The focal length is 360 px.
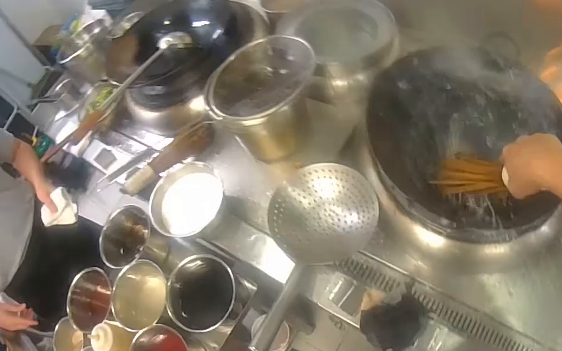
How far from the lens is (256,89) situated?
0.759m

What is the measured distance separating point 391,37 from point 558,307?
31.97 inches

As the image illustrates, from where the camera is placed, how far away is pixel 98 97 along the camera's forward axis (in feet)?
3.823

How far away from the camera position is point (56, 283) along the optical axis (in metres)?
0.955

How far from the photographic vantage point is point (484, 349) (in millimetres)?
574

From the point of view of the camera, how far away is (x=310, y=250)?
30.29 inches

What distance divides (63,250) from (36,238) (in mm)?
99

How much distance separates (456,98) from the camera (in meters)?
0.726

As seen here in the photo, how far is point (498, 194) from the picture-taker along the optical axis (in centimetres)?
53.2

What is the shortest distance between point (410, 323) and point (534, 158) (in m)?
0.376

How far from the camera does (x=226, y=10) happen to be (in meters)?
1.020

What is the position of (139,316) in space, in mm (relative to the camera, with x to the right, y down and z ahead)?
(-335, 311, 744)

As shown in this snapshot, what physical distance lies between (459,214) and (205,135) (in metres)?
0.691

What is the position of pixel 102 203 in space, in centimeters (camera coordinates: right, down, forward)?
(-107.1, 13.0, 198.4)

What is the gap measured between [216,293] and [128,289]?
20.5cm

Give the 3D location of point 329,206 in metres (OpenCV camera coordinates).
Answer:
(0.107, 0.068, 0.797)

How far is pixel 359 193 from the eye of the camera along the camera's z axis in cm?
78.1
